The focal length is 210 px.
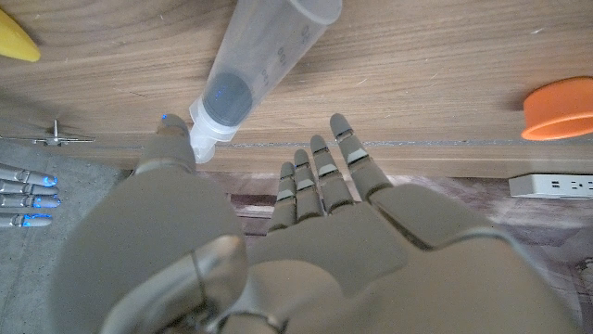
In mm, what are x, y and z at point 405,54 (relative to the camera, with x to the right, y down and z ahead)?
(100, -96, 181)

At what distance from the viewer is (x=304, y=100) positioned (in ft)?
0.86

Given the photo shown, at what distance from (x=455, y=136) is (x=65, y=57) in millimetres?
517

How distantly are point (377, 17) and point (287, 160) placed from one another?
0.39 metres

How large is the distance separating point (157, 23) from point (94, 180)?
89.4 centimetres

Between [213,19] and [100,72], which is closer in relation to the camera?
[213,19]

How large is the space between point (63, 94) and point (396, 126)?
480mm

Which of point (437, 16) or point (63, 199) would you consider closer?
point (437, 16)

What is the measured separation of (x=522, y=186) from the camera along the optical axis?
51.4cm

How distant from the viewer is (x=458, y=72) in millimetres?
198

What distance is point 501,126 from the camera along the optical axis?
288mm

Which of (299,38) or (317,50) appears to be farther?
(317,50)

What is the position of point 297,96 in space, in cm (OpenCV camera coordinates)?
(0.8, -8.6, 25.5)

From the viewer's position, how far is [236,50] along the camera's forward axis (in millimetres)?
138

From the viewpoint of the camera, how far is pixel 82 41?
193 millimetres

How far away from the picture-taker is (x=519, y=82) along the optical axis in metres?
0.20

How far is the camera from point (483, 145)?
1.166ft

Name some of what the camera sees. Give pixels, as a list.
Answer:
- orange cap (559, 106)
- barrel (264, 60)
